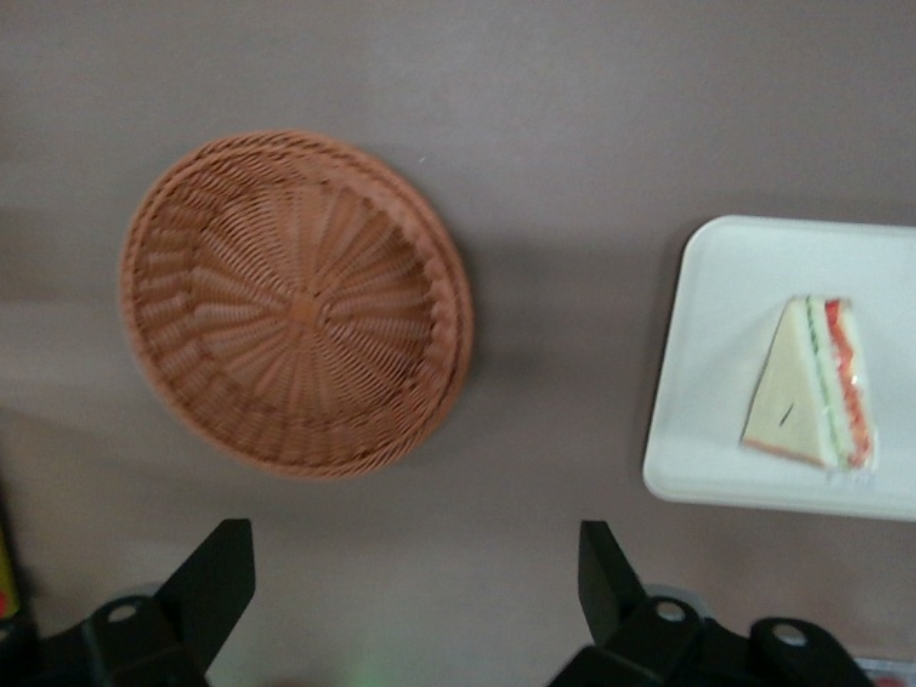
Distance from the fingertips to the pale triangular wedge at [812, 382]: 42.4cm.
Moving straight along its axis, the tool tip reaches the level of the tray at [717, 358] after 32.5cm.
The arm's lateral step to align the jaws with the tray at [717, 358] is 23.9cm right.
